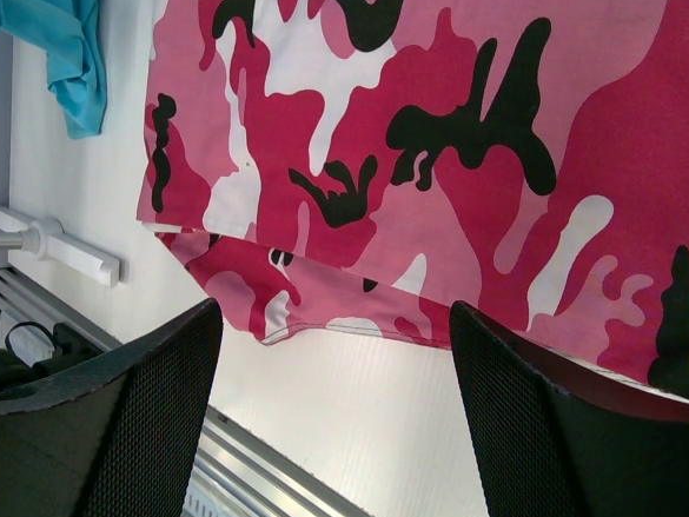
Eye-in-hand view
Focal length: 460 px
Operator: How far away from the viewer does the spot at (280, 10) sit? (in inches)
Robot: 13.8
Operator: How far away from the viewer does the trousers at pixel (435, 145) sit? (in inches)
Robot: 11.4
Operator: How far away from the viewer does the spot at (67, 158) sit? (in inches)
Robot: 23.9
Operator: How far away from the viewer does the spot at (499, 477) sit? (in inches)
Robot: 4.1
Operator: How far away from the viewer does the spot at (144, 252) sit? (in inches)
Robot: 20.8
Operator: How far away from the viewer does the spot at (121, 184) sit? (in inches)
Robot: 21.3
